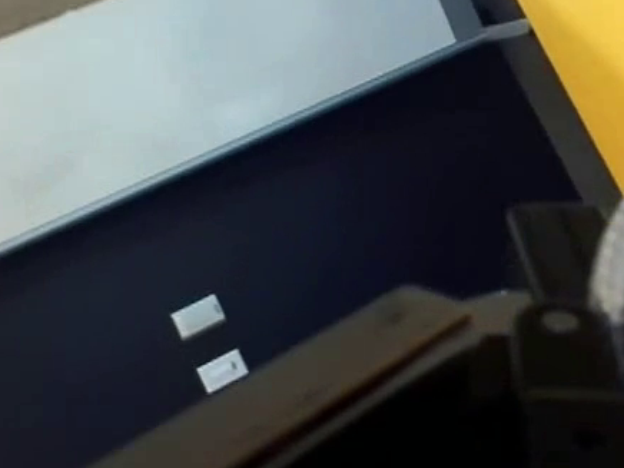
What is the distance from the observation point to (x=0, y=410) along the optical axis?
275.6cm

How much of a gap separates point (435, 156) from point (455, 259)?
311 millimetres

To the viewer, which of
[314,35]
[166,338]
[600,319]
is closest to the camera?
[600,319]

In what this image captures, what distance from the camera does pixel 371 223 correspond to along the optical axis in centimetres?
295.7

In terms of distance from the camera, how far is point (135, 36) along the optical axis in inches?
117.02

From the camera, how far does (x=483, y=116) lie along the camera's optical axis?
3076mm

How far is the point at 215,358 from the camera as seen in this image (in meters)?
2.832

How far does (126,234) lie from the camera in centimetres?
284.8

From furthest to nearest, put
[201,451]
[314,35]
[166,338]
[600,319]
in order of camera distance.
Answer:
[314,35], [166,338], [600,319], [201,451]

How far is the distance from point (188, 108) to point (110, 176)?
0.935ft

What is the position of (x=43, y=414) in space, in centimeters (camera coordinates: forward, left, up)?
(276.2, 67.7, -45.5)

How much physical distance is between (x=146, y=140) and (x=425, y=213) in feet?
2.644

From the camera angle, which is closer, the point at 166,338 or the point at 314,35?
the point at 166,338

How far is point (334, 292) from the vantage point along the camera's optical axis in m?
2.904

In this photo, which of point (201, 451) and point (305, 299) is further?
point (305, 299)

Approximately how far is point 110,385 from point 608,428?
2763 millimetres

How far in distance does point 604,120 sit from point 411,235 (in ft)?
5.702

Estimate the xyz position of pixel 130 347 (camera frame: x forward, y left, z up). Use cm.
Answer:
(280.3, 46.7, -29.1)

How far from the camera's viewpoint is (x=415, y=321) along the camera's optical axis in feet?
0.410

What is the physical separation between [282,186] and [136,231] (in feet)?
1.362

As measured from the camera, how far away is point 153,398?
278.4 centimetres

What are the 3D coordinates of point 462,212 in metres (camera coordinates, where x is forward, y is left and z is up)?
(2.992, -0.435, 0.063)

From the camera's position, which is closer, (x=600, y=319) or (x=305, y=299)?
(x=600, y=319)
